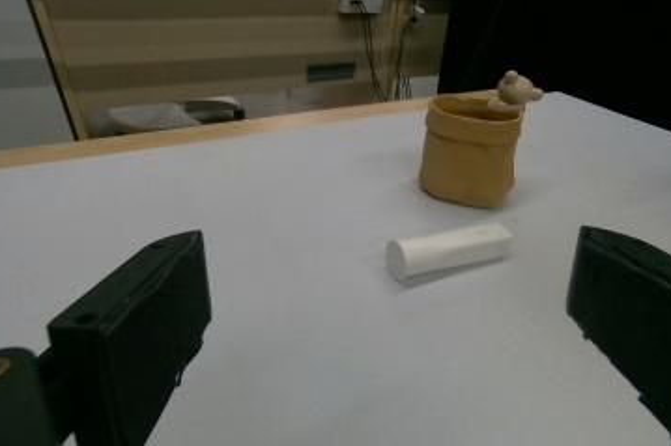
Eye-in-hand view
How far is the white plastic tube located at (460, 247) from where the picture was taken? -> Approx. 27.1 cm
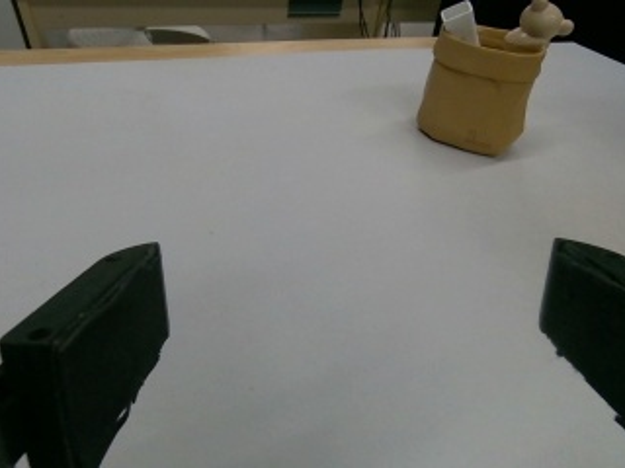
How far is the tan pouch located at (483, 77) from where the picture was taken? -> Approx. 29.3 cm
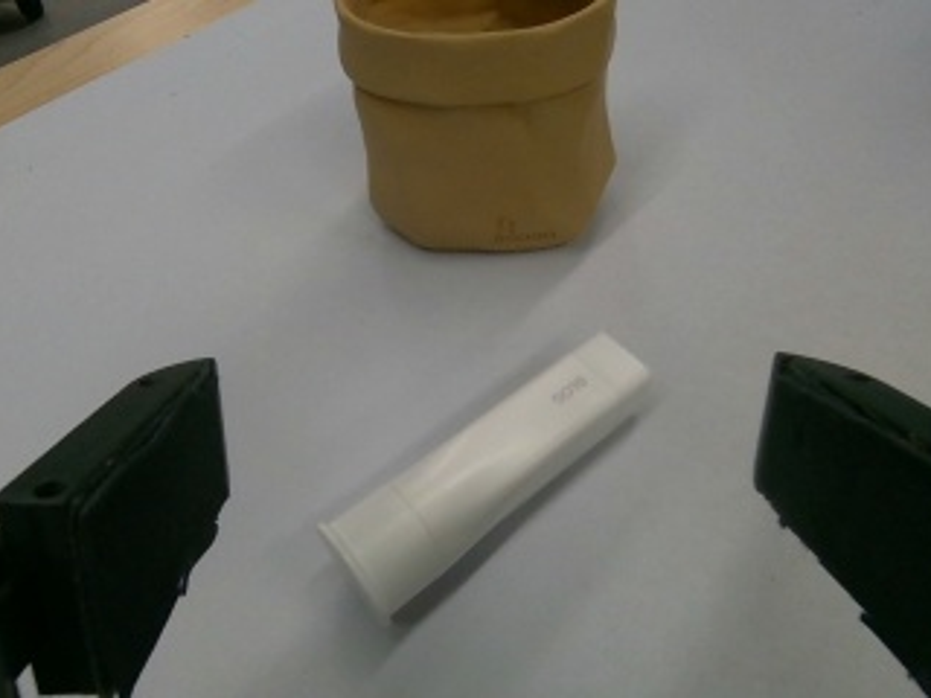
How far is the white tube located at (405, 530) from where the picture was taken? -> Approx. 13.7 cm
